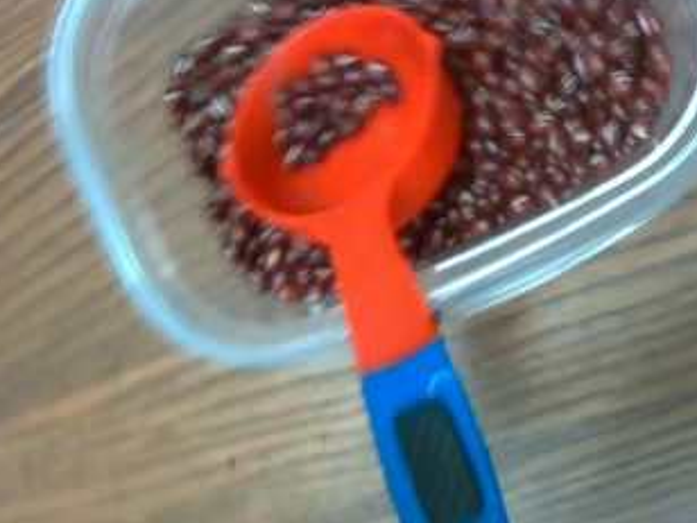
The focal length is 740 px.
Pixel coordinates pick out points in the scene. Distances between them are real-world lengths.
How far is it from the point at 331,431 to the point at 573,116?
132mm

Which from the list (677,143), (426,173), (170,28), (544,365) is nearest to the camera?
(677,143)

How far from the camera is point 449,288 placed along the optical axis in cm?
16.6

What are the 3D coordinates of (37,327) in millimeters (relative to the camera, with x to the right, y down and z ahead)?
(-122, 26, 292)

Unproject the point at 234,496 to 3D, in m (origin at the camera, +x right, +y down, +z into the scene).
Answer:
(-0.042, 0.088, 0.269)

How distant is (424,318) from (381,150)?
0.226 ft

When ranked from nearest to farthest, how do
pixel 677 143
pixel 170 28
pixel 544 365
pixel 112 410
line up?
pixel 677 143 → pixel 170 28 → pixel 544 365 → pixel 112 410

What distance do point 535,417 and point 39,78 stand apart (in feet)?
0.720

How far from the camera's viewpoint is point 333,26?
21.3 cm

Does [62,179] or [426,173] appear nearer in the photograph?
[426,173]

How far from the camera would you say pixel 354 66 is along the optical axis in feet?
0.716

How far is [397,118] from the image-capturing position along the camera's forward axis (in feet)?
0.704

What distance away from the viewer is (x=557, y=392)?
9.11 inches

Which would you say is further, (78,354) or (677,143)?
(78,354)

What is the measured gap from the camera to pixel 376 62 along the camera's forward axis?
217 mm

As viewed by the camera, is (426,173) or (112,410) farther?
(112,410)

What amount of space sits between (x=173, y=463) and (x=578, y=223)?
0.611ft

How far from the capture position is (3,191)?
0.962 ft

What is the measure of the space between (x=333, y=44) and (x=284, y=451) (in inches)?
5.51

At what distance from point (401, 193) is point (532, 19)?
64 mm

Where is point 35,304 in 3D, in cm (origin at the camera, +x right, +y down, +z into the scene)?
(-12.3, 1.7, 29.2)

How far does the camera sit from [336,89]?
220mm

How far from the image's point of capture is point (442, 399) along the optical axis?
0.494ft
